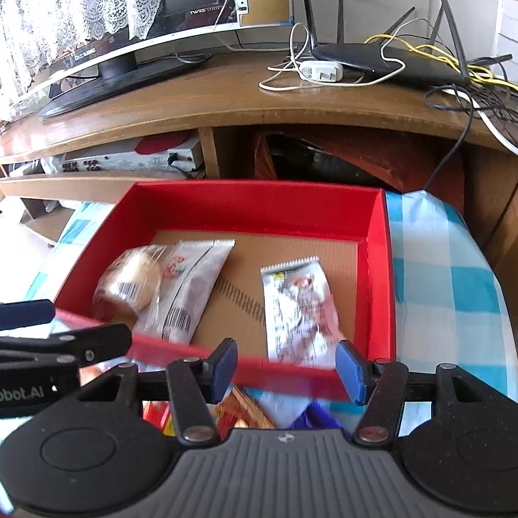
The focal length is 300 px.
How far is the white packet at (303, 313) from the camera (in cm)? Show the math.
Physical size ≈ 5.9 cm
Edge pixels: (265, 317), (336, 311)
Size in the image = √((336 − 265)² + (317 − 311)²) = 71 px
Distance from the camera = focal length × physical size ÷ size in the image = 300 × 5.9 ÷ 71 = 24.9 cm
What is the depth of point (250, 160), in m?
0.391
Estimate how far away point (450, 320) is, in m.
0.251
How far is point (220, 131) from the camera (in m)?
0.339
